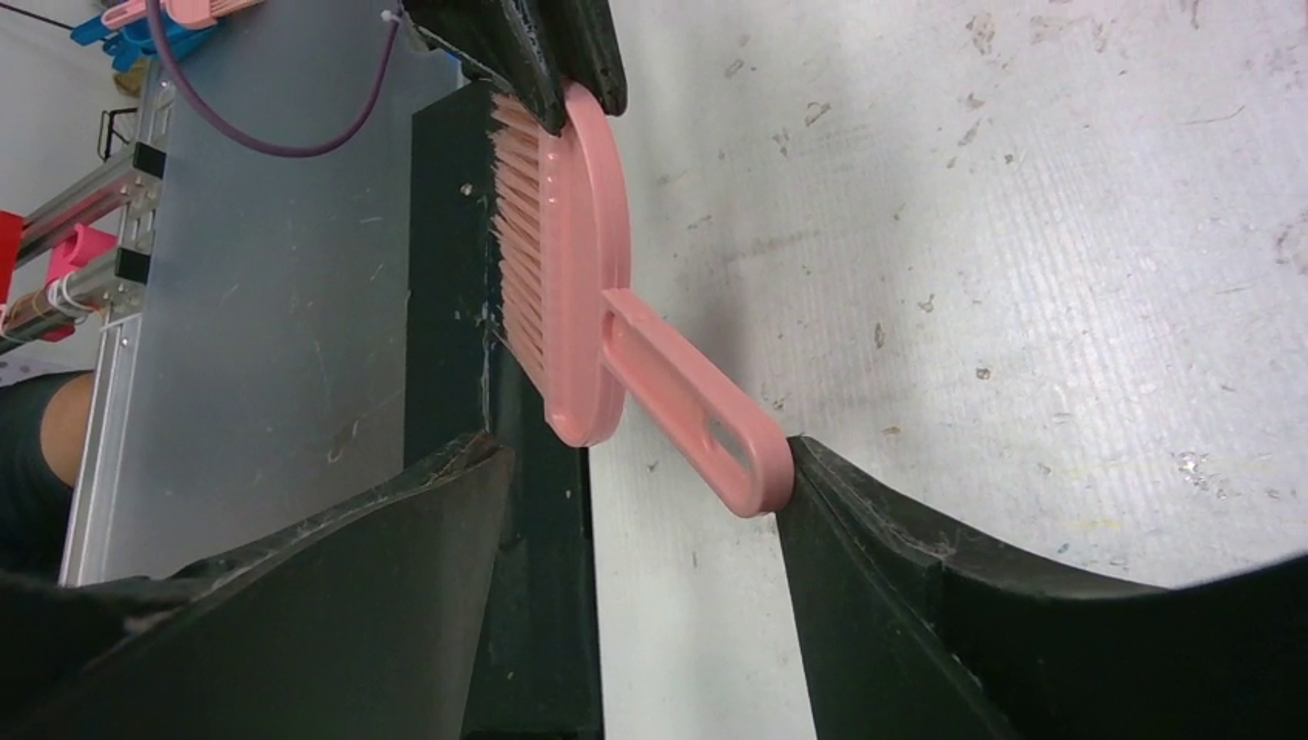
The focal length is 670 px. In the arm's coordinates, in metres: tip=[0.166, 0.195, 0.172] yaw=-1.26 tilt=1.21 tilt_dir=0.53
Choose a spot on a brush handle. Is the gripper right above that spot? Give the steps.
Brush handle: pixel (693, 404)
Going straight down, the gripper lands at: (831, 505)
Error right in the picture ≈ 0.010 m (measured in the arm's xy plane; from this camera angle, the point appears left of the landing spot)
Error up in the picture ≈ 0.011 m
Picture right, in the arm's axes = (cos(yaw), sin(yaw)) = (cos(-1.26), sin(-1.26)) = (0.306, -0.952)
Picture up, in the arm's axes = (-sin(yaw), cos(yaw)) = (0.952, 0.306)
Move = error right × picture right + error up × picture up = 0.010 × (0.306, -0.952) + 0.011 × (0.952, 0.306) = (0.014, -0.006) m
New position = tip + move = (0.166, 0.195) + (0.014, -0.006) = (0.180, 0.189) m
Length of the move = √(0.014² + (-0.006)²) = 0.015 m
Lined up (within 0.02 m)? 0.015 < 0.02, so yes
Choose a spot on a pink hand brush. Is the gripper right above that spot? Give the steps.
Pink hand brush: pixel (593, 346)
Going straight down, the gripper lands at: (831, 505)
Error right in the picture ≈ -0.031 m
Error up in the picture ≈ 0.038 m
Picture right, in the arm's axes = (cos(yaw), sin(yaw)) = (cos(-1.26), sin(-1.26)) = (0.306, -0.952)
Picture up, in the arm's axes = (-sin(yaw), cos(yaw)) = (0.952, 0.306)
Move = error right × picture right + error up × picture up = -0.031 × (0.306, -0.952) + 0.038 × (0.952, 0.306) = (0.027, 0.041) m
New position = tip + move = (0.166, 0.195) + (0.027, 0.041) = (0.193, 0.236) m
Length of the move = √(0.027² + 0.041²) = 0.049 m
Lined up (within 0.02 m)? 0.049 ≥ 0.02, so no
